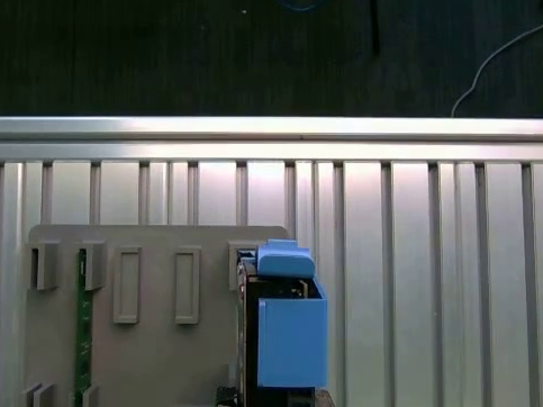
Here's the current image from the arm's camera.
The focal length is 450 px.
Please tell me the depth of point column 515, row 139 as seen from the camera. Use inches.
15.3 inches.
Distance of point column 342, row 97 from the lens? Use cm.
123.3 centimeters.
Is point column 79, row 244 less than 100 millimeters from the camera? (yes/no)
No.
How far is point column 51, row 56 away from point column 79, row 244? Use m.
1.061 meters.
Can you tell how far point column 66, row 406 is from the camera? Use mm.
329 millimeters.
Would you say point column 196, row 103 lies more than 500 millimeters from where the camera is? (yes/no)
Yes.
